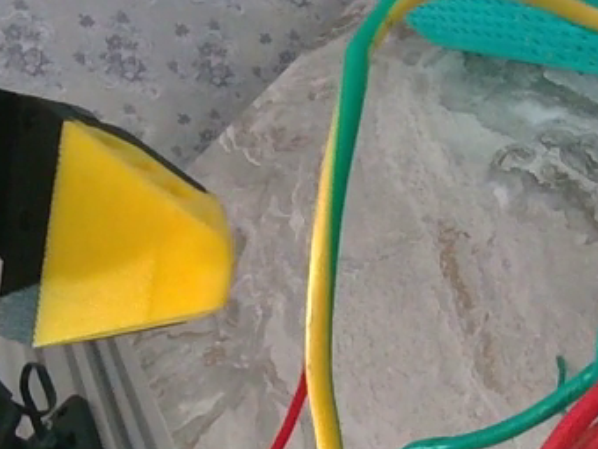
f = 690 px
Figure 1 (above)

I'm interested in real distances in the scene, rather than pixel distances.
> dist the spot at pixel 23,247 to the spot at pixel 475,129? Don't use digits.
thirty-three centimetres
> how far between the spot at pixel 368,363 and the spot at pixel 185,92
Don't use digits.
forty-one centimetres
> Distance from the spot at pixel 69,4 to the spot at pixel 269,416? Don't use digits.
forty-two centimetres
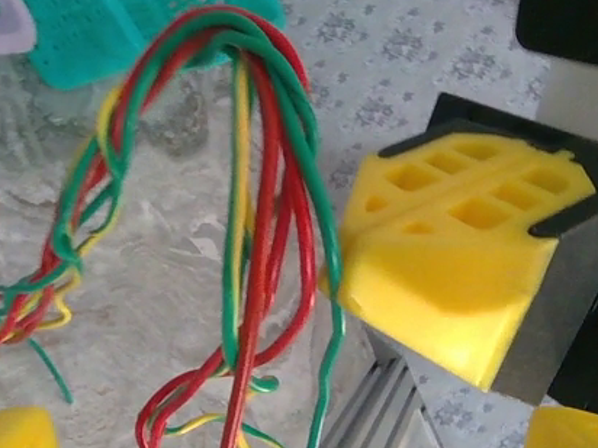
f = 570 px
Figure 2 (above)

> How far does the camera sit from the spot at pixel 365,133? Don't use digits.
seventy-three centimetres
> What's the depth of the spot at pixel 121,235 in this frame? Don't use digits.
forty centimetres
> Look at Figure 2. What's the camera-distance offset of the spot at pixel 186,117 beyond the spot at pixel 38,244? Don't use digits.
nineteen centimetres
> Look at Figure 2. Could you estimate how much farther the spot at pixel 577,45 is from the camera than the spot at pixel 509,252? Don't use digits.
four centimetres
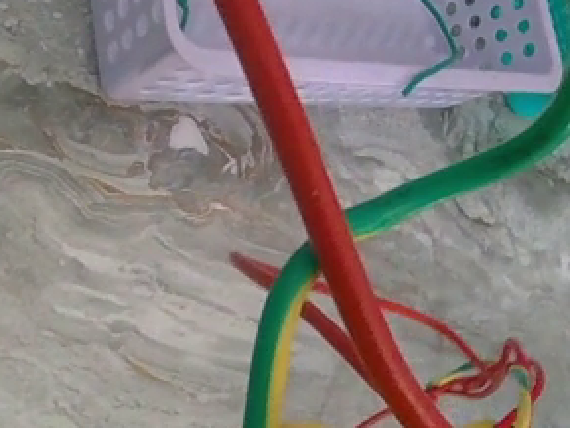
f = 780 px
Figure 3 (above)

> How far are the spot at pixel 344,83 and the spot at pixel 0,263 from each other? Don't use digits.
sixteen centimetres
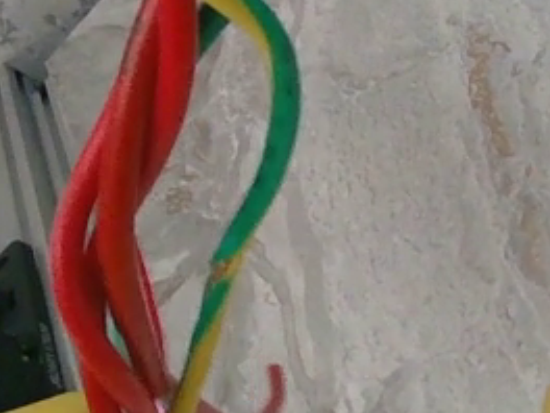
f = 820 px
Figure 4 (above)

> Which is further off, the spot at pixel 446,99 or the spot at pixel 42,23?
the spot at pixel 42,23
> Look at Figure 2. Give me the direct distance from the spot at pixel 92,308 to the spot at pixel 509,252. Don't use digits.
thirty-one centimetres
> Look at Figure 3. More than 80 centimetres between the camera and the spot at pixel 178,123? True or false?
false
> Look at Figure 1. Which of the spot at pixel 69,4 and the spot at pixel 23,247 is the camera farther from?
the spot at pixel 69,4
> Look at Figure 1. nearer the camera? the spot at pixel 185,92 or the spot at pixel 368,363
the spot at pixel 368,363
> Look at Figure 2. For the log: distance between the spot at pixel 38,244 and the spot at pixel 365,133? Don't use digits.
forty-seven centimetres
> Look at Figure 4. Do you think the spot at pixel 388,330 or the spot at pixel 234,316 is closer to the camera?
the spot at pixel 388,330
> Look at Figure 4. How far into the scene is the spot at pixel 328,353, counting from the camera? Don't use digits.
thirty-three centimetres
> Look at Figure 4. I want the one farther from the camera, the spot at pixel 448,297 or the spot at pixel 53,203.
the spot at pixel 53,203
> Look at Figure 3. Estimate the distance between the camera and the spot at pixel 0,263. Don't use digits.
thirty-one centimetres
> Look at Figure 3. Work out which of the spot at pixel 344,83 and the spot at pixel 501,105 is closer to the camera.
the spot at pixel 344,83
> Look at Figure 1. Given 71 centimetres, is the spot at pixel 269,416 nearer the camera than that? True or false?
true
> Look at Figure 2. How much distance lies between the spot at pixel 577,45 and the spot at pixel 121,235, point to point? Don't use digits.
thirty-three centimetres
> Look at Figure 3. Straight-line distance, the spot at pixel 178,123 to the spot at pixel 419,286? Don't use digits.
seventeen centimetres
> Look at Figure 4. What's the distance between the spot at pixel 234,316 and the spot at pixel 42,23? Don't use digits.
thirty-nine centimetres
